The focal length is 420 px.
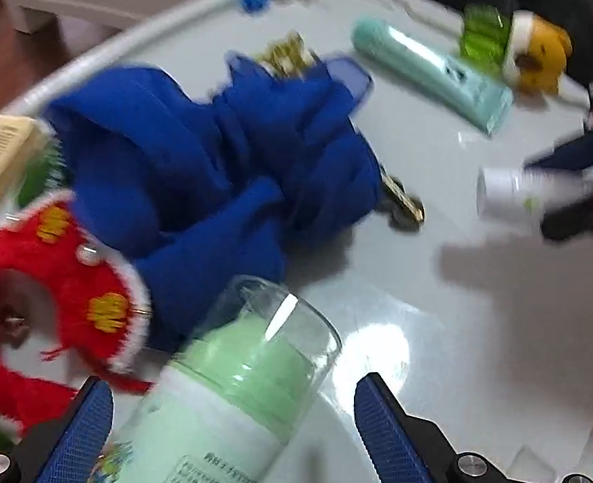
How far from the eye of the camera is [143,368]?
154 mm

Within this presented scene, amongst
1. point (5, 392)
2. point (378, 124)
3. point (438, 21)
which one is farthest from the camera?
point (438, 21)

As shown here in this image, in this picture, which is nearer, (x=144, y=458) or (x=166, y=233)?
(x=144, y=458)

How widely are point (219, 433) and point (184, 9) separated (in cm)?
32.5

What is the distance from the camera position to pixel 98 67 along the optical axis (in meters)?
0.251

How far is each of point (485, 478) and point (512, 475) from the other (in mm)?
100

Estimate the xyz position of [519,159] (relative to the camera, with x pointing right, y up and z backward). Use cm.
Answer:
(14.8, 5.5, -24.2)

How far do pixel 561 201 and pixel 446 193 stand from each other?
0.074 meters

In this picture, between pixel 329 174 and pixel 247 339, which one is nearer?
pixel 247 339

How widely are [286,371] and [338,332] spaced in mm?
54

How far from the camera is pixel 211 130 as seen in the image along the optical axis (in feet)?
0.462

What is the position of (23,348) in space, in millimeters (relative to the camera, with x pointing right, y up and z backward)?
(-120, -46, -151)

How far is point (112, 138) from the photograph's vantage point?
126mm

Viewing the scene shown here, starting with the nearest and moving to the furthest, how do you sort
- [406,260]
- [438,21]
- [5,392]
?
[5,392], [406,260], [438,21]

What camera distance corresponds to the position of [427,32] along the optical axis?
324 mm

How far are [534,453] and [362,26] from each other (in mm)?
276

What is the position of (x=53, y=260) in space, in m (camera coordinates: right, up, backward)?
(-0.089, -0.005, -0.134)

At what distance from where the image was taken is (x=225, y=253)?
13.6cm

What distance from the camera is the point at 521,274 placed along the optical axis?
193mm

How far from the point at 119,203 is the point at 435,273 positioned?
0.464 ft

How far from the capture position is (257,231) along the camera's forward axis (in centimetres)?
14.5

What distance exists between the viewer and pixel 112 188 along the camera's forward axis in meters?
0.130

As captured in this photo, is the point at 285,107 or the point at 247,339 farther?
the point at 285,107
